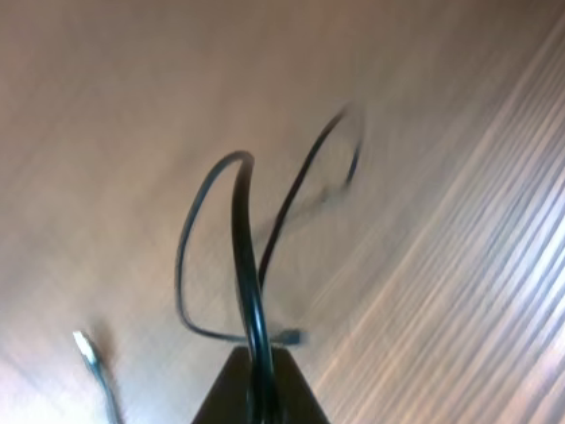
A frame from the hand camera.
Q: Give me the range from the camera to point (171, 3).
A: Approximately 32.1 centimeters
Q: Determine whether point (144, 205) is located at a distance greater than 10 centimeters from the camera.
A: Yes
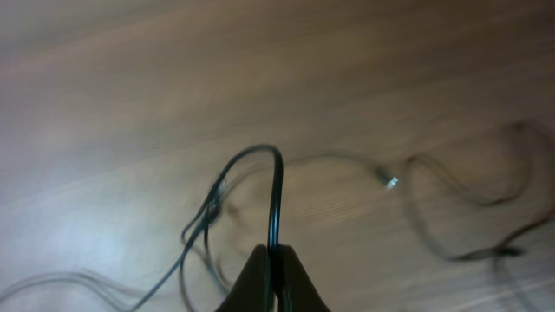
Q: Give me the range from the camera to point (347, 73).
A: Approximately 38.8 centimeters
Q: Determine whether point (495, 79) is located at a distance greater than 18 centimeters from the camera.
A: Yes
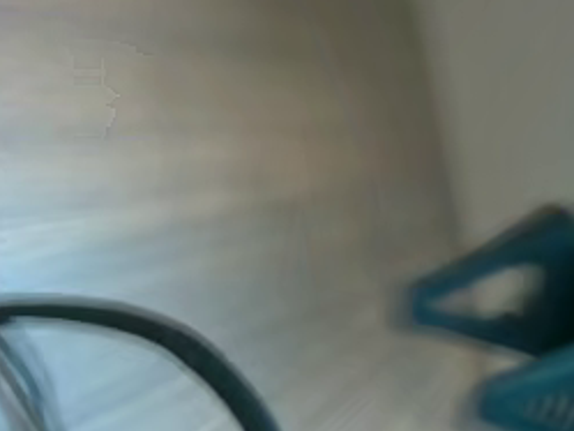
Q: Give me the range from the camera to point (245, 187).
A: Approximately 49.8 centimeters
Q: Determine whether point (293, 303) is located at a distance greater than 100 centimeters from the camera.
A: No
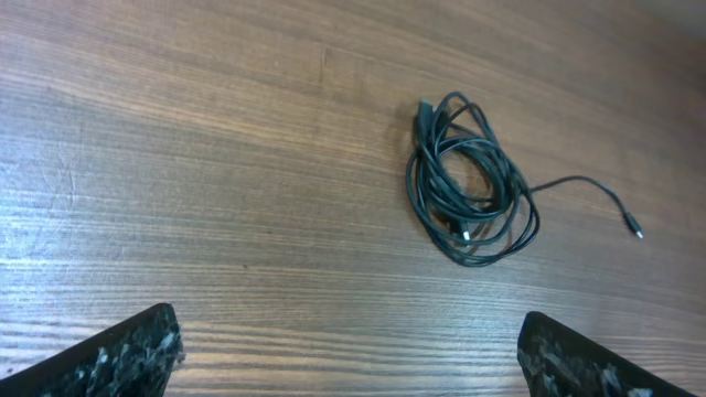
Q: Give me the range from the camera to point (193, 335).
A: Approximately 19.8 centimeters
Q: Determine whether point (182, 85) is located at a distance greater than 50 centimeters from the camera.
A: No
